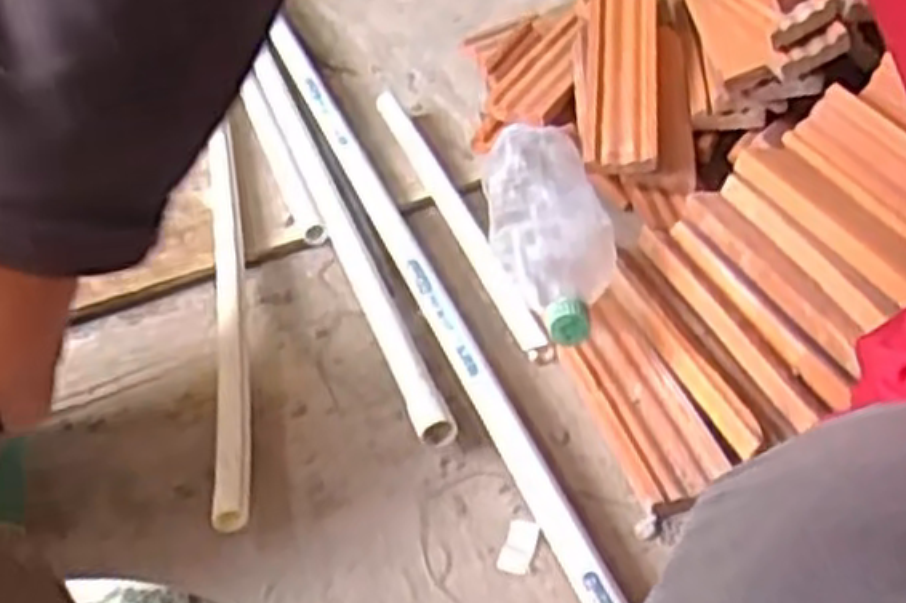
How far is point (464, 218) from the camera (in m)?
0.923
